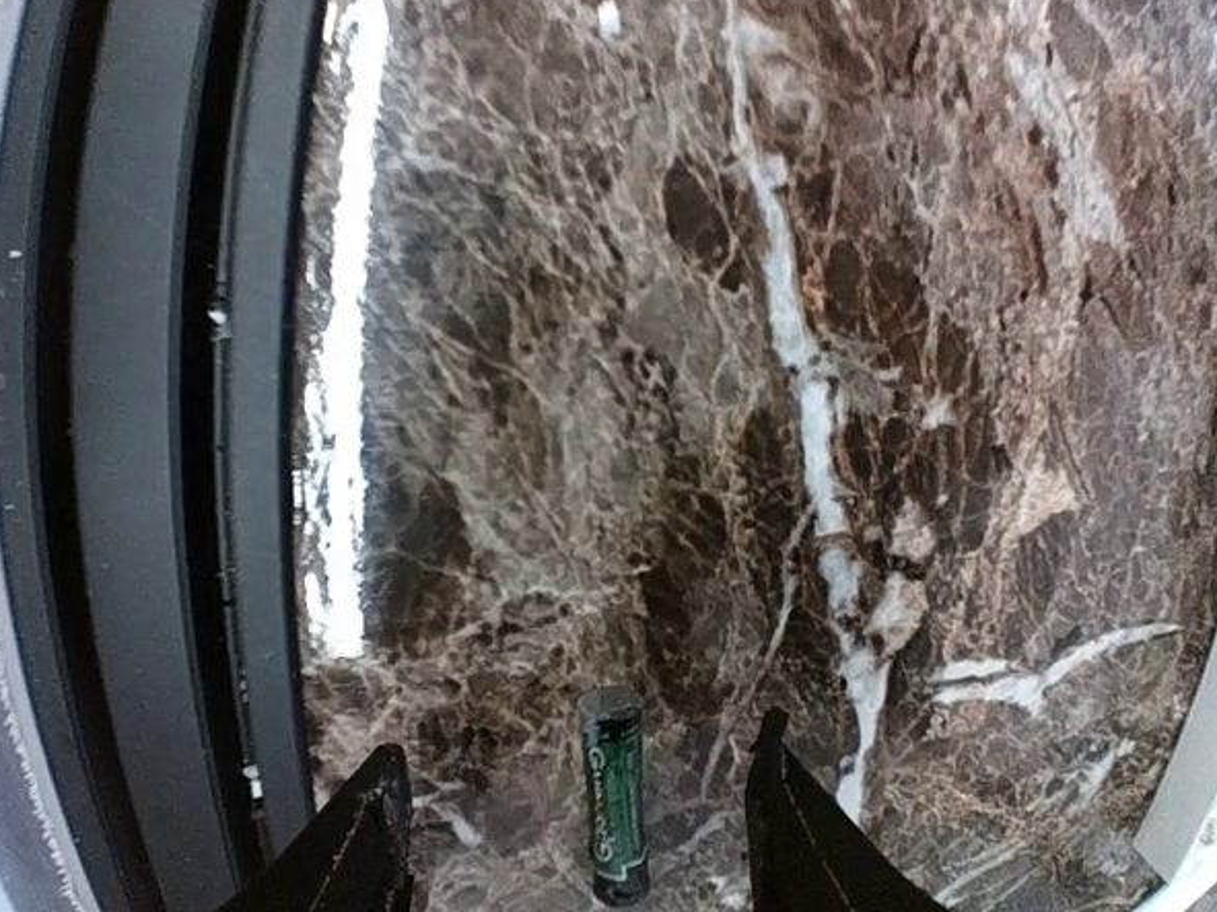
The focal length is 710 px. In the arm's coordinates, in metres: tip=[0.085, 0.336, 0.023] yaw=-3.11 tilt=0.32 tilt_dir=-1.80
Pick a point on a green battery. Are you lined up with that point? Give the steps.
Green battery: pixel (610, 711)
Going straight down, the gripper lands at: (573, 739)
Gap right in the image ~ 0.006 m
Gap up in the image ~ 0.004 m
Image right, in the arm's axes = (cos(yaw), sin(yaw)) = (cos(-3.11), sin(-3.11)) = (-1.000, -0.032)
Image up, in the arm's axes = (-sin(yaw), cos(yaw)) = (0.032, -1.000)
Move = gap right * image right + gap up * image up = 0.006 * (-1.000, -0.032) + 0.004 * (0.032, -1.000) = (-0.006, -0.004) m
New position = tip + move = (0.085, 0.336) + (-0.006, -0.004) = (0.079, 0.332) m
Length of the move = sqrt((-0.006)**2 + (-0.004)**2) = 0.007 m
Lined up (within 0.02 m)? 0.007 < 0.02, so yes
